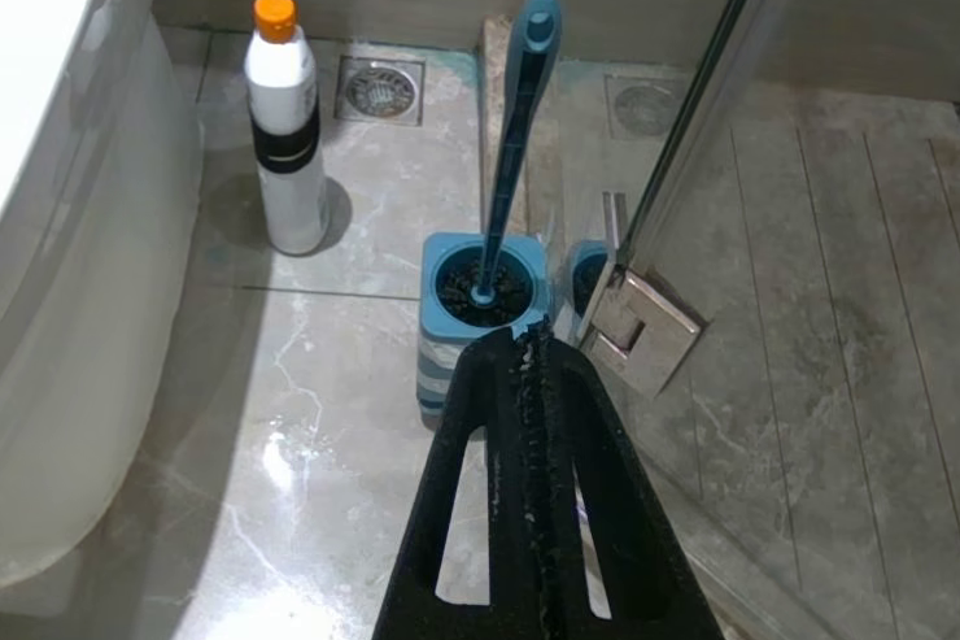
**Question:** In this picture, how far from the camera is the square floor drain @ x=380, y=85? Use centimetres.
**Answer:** The square floor drain @ x=380, y=85 sits about 94.5 cm away.

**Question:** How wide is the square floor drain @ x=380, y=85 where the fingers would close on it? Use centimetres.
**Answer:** The square floor drain @ x=380, y=85: about 9.4 cm.

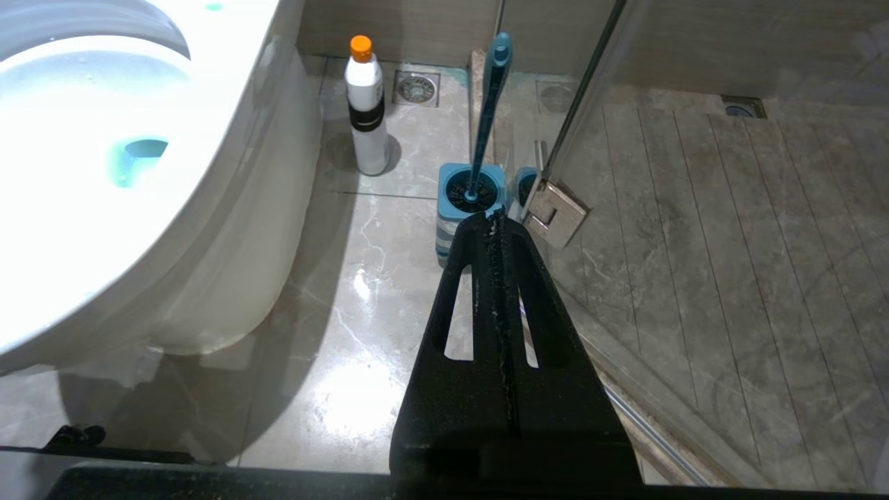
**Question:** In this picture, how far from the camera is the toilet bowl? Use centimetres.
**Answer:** The toilet bowl sits about 55.8 cm away.

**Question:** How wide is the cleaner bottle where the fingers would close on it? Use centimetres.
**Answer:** The cleaner bottle: about 5.5 cm.

